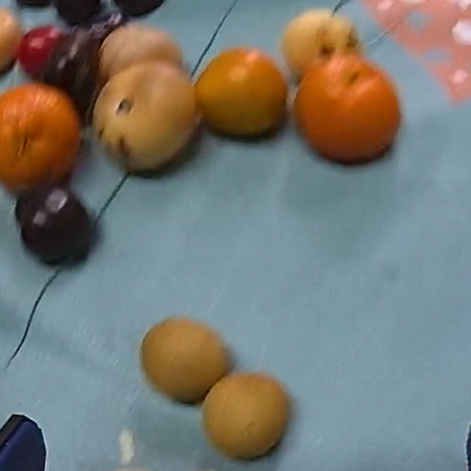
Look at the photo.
* **width across the orange at (345,108):** 4.3 cm
* **the orange at (345,108) depth from viewpoint:** 19.2 cm
